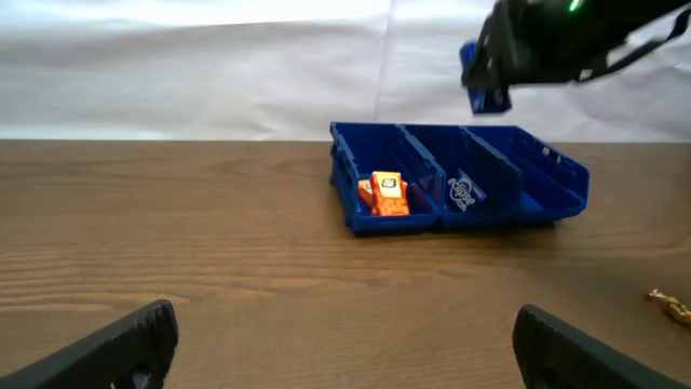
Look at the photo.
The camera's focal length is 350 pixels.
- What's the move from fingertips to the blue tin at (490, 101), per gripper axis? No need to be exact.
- Right 5 inches; up 0 inches; forward 11 inches.
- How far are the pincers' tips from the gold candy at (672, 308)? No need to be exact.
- ~16 inches.
